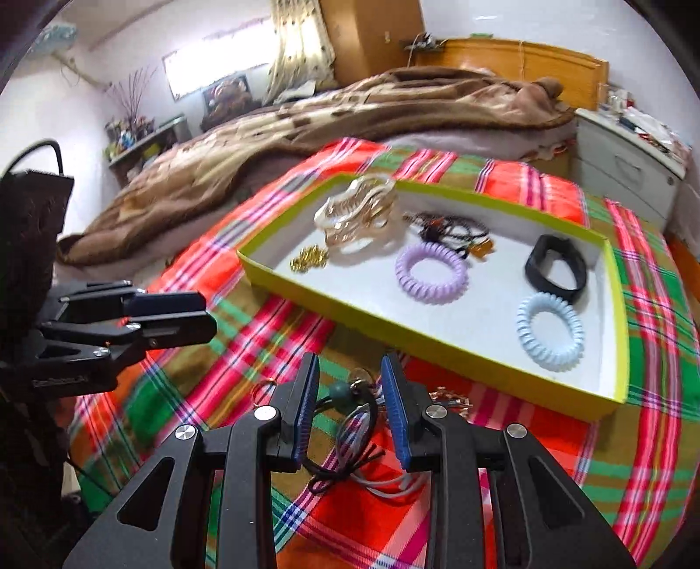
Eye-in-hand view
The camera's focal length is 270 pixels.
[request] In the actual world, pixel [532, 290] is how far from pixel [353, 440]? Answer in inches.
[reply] about 6 inches
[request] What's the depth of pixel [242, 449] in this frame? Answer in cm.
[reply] about 6 centimeters
